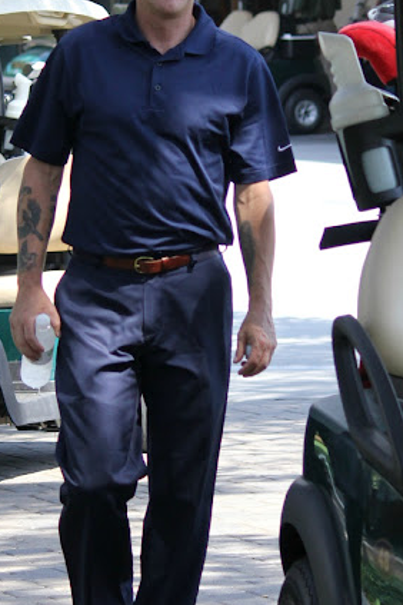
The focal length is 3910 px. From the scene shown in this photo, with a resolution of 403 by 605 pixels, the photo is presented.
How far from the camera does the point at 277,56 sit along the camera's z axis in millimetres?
46028

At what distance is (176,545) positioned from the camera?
27.3 feet

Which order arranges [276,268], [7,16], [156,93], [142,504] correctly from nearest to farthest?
1. [156,93]
2. [142,504]
3. [7,16]
4. [276,268]

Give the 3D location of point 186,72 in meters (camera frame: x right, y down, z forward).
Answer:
(-0.03, -0.48, 8.20)

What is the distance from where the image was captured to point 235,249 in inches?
1155

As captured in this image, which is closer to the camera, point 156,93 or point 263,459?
point 156,93

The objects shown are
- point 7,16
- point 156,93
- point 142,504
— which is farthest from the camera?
point 7,16

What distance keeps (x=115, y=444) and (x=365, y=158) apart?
31.1 inches

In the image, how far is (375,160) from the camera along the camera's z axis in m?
8.15

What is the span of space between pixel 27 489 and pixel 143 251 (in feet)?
20.5

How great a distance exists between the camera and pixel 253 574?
37.0 feet

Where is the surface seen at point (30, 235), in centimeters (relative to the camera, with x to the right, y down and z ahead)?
(-37, -15, 858)

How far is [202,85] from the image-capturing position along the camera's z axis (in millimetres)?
8214

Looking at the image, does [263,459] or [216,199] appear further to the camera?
[263,459]

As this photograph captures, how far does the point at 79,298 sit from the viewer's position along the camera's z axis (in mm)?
8209

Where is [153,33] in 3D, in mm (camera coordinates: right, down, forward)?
(-101, -566, 8245)

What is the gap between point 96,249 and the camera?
8163 millimetres

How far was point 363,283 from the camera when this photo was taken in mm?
7821

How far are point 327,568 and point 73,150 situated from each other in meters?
1.41

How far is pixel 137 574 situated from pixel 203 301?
10.5ft

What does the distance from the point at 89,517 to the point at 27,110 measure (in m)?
0.90

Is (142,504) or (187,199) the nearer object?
(187,199)

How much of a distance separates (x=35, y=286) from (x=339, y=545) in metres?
1.27
